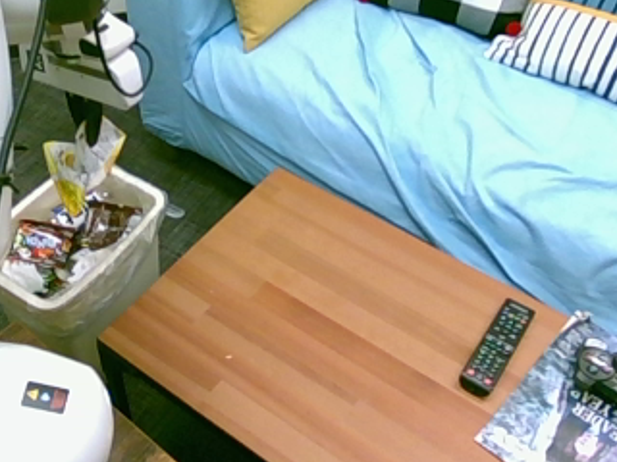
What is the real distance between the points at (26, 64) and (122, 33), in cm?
18.2
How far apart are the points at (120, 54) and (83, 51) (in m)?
0.048
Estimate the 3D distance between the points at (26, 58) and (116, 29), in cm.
16.7
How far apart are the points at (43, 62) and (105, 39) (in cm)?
13.4
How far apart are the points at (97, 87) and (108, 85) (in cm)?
2.4
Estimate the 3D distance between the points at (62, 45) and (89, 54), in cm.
4.0
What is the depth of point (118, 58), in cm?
100.5
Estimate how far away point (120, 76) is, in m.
1.001
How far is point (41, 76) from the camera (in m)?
1.096
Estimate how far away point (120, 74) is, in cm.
100.1
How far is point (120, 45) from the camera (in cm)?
99.3
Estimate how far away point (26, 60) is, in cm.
109.6
